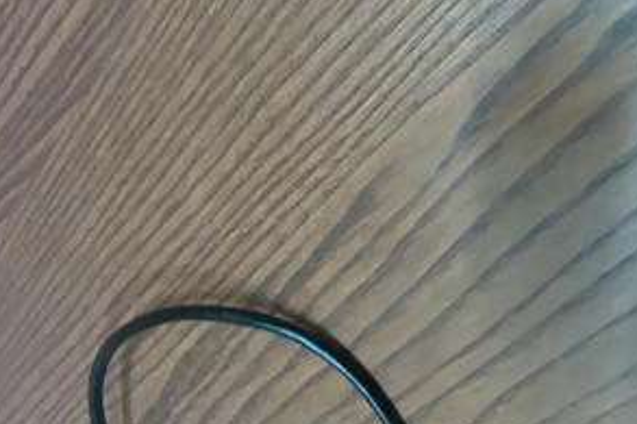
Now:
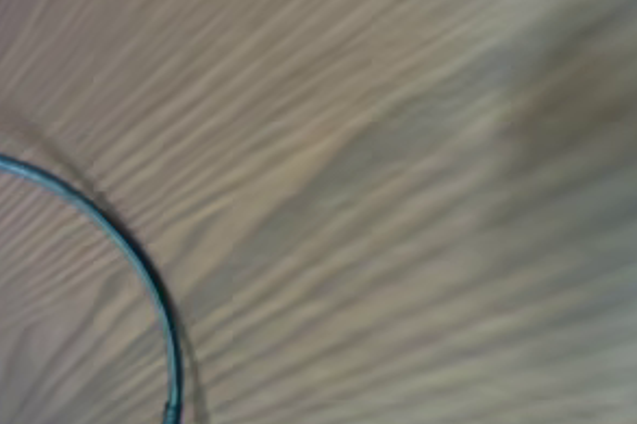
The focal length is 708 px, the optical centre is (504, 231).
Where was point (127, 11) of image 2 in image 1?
[16, 290]
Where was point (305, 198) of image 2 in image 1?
[162, 407]
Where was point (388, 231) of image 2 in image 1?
[221, 422]
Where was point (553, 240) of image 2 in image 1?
[323, 413]
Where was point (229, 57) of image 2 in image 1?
[90, 314]
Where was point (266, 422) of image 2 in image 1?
out of view
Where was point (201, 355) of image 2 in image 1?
out of view
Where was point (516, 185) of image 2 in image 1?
[290, 379]
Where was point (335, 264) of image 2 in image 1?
out of view
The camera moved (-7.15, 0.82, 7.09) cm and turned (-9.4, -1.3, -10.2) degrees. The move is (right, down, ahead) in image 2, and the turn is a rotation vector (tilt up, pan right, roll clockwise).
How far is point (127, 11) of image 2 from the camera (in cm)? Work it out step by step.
In image 1: (16, 290)
Lens distortion: too large to triangulate
Estimated depth ≈ 20.2 cm
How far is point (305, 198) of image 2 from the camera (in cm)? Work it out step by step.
In image 1: (162, 407)
Lens distortion: small
Corrected for the turn = (162, 407) rotated by (9.4, 1.3, 10.2) degrees = (173, 227)
Shift in x = 173 - 305 = -132 px
Pixels from centre = 173 - 504 = -331 px
Depth = (focal length × move right - pixels from centre × move ahead) / shift = (708 × (-7.15) - (-331) × 7.09) / (-132) = (-5062.2 - (-2346.79)) / (-132) = -2715.41 / (-132) = 20.6 cm
